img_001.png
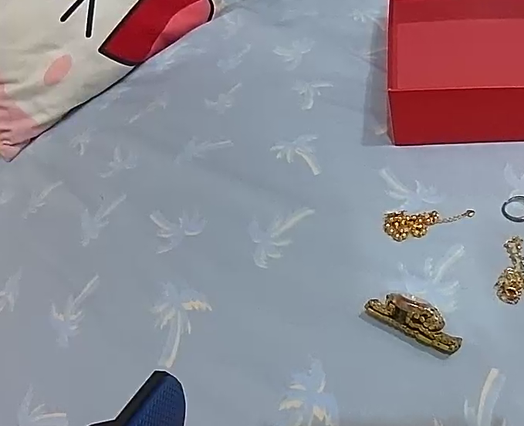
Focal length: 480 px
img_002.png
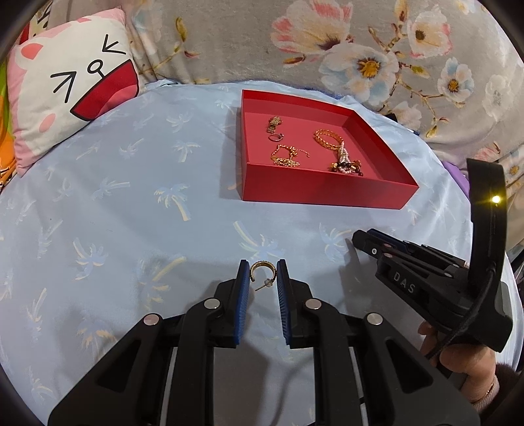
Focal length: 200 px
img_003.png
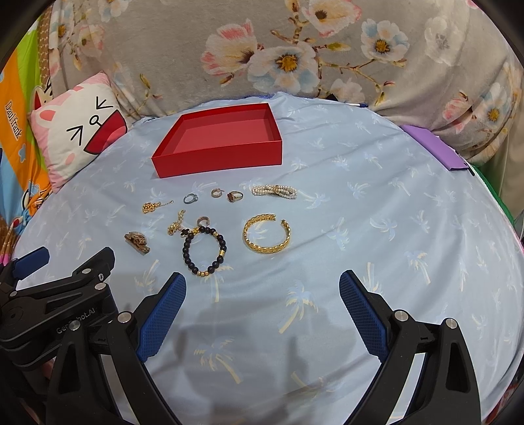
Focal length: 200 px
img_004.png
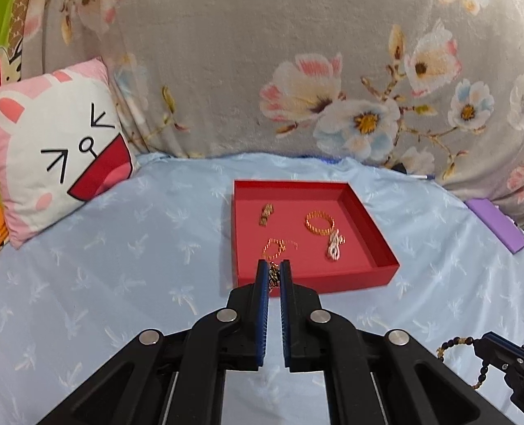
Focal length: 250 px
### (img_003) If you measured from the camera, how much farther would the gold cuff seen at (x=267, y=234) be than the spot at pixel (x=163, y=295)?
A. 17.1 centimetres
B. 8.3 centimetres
A. 17.1 centimetres

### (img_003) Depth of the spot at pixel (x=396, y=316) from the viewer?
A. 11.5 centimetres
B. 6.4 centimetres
B. 6.4 centimetres

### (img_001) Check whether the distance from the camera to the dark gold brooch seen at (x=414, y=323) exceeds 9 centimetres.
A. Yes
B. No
A. Yes

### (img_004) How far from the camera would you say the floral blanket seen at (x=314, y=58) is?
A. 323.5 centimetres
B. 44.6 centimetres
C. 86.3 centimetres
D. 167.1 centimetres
B. 44.6 centimetres

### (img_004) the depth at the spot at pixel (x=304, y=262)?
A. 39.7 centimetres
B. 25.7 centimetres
A. 39.7 centimetres

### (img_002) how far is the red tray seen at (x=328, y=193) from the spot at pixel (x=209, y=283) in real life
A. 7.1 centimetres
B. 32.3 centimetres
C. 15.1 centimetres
C. 15.1 centimetres

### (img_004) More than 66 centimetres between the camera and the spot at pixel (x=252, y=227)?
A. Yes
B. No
B. No

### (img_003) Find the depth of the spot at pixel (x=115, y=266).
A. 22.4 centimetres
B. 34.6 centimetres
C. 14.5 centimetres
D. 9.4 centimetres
A. 22.4 centimetres

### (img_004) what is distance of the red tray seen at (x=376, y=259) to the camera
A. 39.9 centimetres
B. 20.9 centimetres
A. 39.9 centimetres

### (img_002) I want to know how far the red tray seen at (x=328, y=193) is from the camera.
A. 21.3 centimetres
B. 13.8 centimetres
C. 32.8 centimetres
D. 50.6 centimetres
A. 21.3 centimetres

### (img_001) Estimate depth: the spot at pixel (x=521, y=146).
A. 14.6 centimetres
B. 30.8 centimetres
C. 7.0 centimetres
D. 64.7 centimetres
B. 30.8 centimetres

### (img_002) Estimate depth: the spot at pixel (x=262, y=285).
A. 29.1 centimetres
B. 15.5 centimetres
B. 15.5 centimetres

